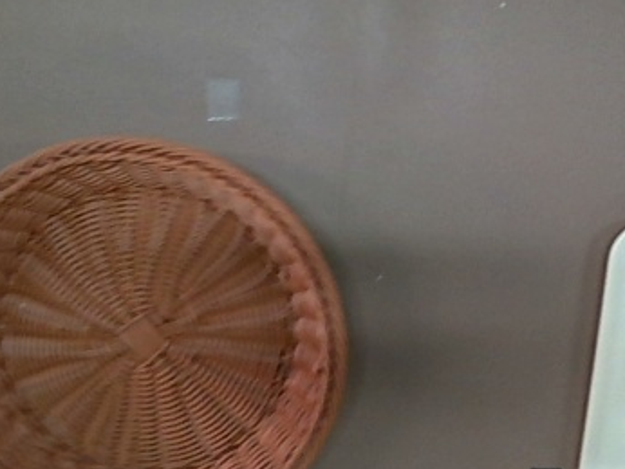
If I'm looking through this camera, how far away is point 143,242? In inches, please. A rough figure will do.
21
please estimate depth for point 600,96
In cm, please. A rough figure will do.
51
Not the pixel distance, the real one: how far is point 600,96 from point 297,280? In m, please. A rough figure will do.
0.27
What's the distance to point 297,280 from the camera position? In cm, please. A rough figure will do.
50
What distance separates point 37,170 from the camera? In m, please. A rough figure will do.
0.48
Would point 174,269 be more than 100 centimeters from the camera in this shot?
no
